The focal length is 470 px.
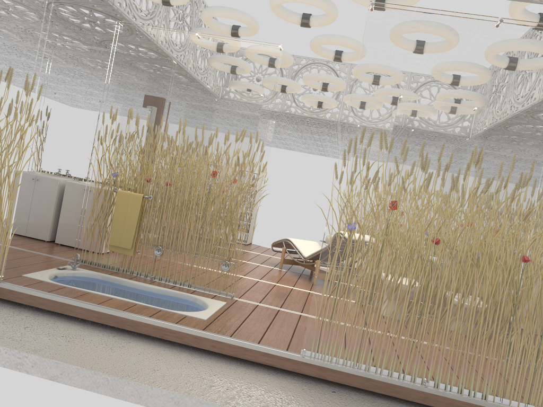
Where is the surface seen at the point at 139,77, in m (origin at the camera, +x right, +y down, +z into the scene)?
(-1.38, -1.33, 4.93)

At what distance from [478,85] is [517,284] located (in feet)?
4.56

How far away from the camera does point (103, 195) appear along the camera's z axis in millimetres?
4983

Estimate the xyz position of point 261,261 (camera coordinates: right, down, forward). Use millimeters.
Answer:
(-169, 948, 7678)

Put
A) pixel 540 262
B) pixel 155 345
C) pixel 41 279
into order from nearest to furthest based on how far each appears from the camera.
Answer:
1. pixel 540 262
2. pixel 155 345
3. pixel 41 279

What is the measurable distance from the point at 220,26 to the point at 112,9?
1299 mm

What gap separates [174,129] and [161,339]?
219cm

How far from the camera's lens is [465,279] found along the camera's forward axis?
10.6 ft

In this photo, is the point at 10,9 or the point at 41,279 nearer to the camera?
the point at 10,9

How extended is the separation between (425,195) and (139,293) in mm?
2749

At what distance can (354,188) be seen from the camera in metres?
3.36

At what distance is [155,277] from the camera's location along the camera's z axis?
489cm

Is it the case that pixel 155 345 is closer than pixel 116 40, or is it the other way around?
pixel 155 345

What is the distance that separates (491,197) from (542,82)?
84 cm

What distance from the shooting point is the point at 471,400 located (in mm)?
3244

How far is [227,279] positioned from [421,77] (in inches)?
105

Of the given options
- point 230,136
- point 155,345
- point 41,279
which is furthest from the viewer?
point 230,136

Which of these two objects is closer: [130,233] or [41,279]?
[41,279]

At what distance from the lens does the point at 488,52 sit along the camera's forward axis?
3.23 metres

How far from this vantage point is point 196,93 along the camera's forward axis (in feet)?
15.9

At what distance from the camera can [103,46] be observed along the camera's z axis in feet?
22.9

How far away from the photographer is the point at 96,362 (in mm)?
3046

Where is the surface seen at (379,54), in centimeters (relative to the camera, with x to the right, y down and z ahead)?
(77, -106, 334)
